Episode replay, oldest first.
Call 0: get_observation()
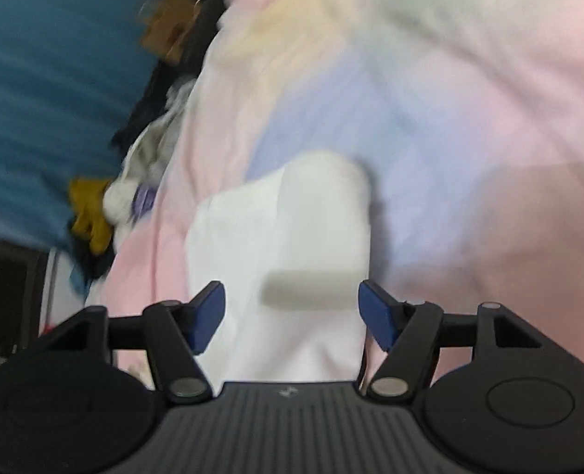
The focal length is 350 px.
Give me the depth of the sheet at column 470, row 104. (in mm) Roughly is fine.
approximately 191 mm
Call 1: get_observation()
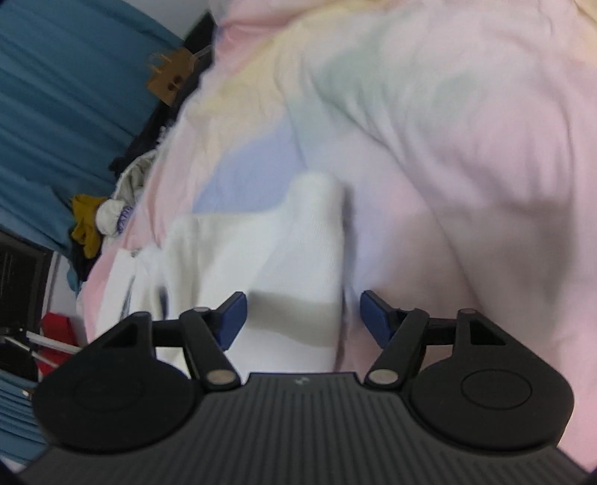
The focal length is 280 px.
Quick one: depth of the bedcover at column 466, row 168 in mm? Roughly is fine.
approximately 135 mm
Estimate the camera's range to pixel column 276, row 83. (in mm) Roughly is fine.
approximately 310 mm
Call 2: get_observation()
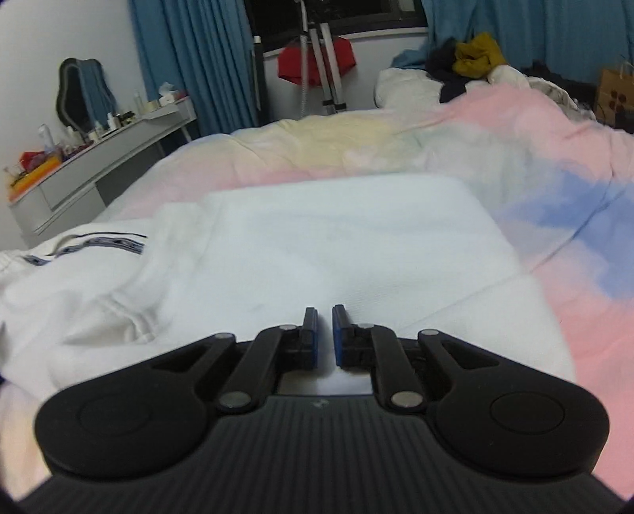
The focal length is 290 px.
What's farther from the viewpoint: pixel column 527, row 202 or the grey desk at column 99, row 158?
the grey desk at column 99, row 158
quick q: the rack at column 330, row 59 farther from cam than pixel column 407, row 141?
yes
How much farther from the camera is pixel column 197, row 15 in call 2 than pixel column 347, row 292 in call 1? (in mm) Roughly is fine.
1210 mm
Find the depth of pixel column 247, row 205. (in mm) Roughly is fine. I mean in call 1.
approximately 261 mm
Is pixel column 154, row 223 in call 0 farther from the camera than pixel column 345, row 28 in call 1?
yes
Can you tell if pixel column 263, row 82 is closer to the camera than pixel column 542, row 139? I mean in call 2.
no
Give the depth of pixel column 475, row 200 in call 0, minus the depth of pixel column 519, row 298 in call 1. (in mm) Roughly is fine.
74 mm
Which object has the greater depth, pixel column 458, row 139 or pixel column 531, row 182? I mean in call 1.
pixel column 458, row 139
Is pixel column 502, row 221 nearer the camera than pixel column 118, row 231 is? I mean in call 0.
yes
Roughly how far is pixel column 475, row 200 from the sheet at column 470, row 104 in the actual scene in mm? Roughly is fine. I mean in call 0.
approximately 64 mm
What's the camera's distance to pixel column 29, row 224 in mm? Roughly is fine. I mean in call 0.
approximately 1213 mm
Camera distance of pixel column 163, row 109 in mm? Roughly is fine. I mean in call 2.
approximately 1488 mm
